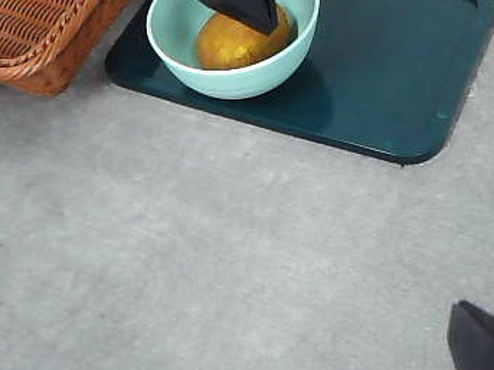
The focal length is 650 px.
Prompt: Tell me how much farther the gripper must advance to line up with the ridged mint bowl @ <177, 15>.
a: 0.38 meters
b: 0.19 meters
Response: a

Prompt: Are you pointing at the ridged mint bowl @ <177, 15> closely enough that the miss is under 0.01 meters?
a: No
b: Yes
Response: a

